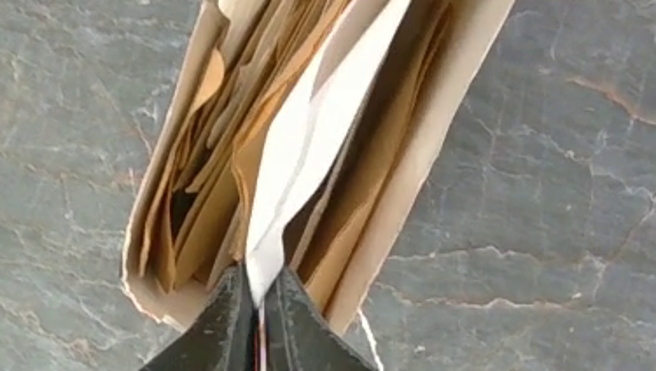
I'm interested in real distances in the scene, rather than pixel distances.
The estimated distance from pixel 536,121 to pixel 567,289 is 71 millimetres.
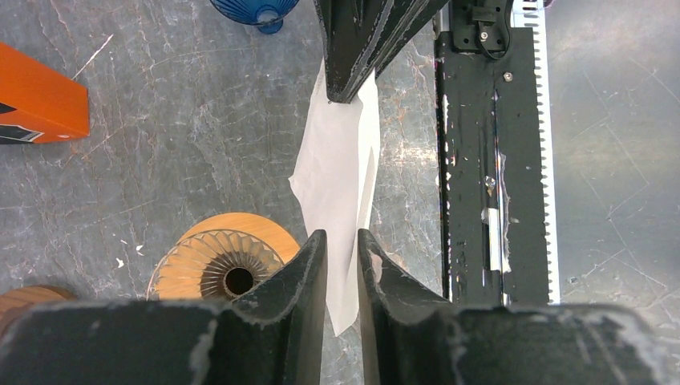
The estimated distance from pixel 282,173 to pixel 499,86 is 271 millimetres.
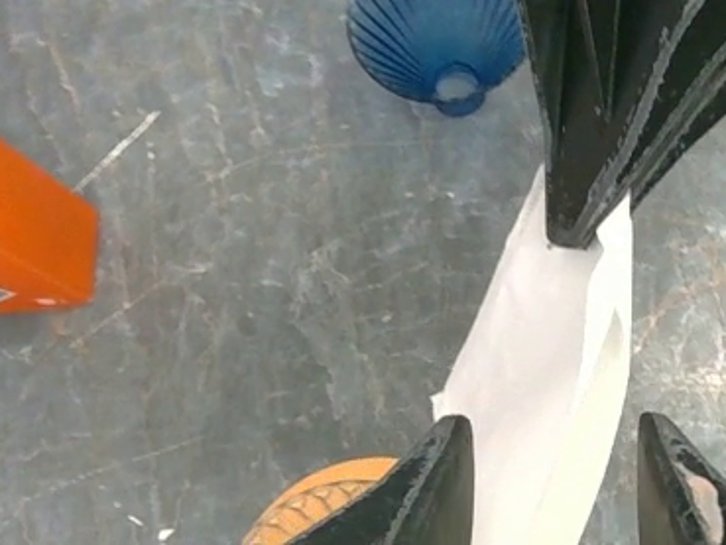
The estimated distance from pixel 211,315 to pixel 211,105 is 128 millimetres.
